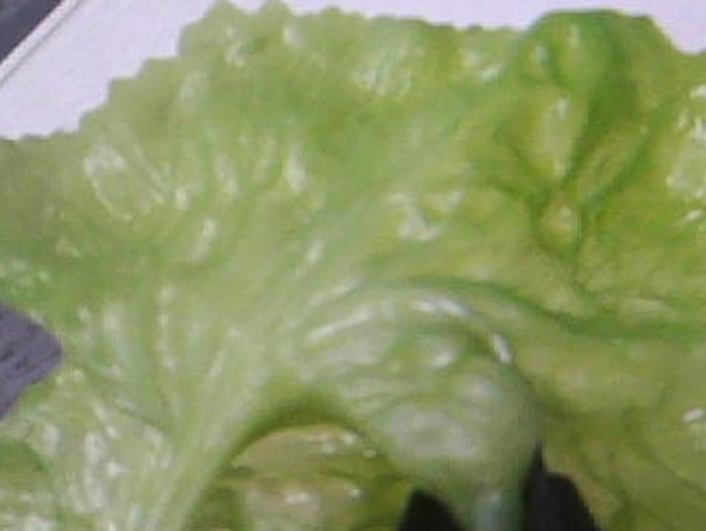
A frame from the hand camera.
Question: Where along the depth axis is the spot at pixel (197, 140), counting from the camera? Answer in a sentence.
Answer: Measured from the camera, the spot at pixel (197, 140) is 14.0 cm away.

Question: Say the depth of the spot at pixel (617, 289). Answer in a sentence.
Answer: Seen from the camera, the spot at pixel (617, 289) lies at a depth of 13.4 cm.

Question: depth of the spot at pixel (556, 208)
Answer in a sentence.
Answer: From the lens, the spot at pixel (556, 208) is about 13.6 cm away.

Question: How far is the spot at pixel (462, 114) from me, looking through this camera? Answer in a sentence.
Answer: The depth of the spot at pixel (462, 114) is 13.6 cm.

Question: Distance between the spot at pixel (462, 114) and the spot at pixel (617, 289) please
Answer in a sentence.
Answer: The real-world distance between the spot at pixel (462, 114) and the spot at pixel (617, 289) is approximately 3.0 cm.

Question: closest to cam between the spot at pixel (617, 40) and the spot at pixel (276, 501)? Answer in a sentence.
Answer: Of the spot at pixel (617, 40) and the spot at pixel (276, 501), the camera is closer to the spot at pixel (276, 501).

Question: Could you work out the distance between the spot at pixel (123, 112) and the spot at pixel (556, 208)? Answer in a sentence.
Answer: As the crow flies, the spot at pixel (123, 112) to the spot at pixel (556, 208) is 5.7 cm.

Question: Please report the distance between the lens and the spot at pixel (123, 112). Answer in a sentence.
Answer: Looking through the camera, the spot at pixel (123, 112) is about 14.3 cm away.

